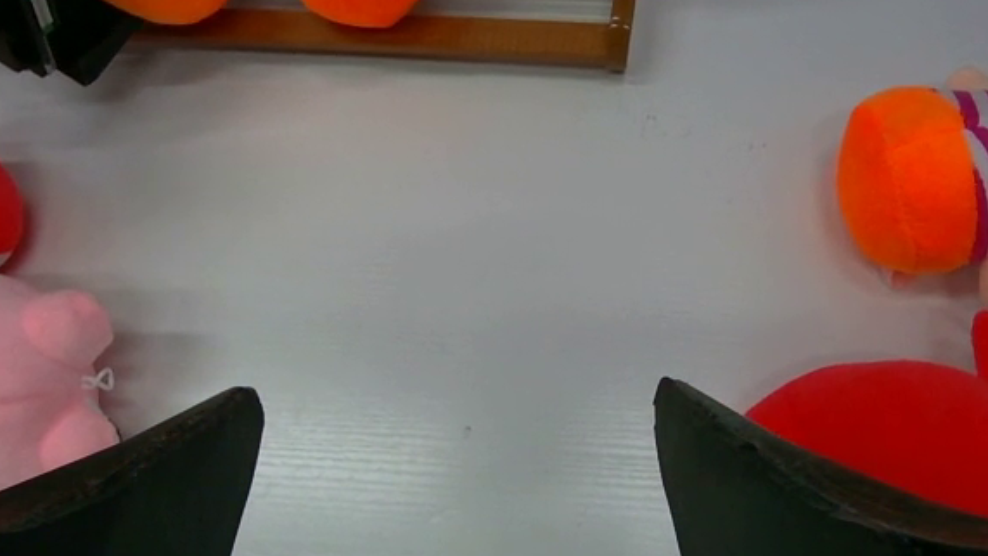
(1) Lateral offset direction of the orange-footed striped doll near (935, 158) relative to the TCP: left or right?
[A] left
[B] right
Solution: [B] right
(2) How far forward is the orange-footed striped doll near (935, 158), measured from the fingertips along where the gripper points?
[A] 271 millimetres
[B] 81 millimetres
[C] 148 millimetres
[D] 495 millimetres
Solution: [C] 148 millimetres
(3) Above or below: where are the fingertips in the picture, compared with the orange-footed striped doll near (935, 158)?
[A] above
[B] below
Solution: [B] below
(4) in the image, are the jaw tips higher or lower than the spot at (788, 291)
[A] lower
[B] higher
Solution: [A] lower
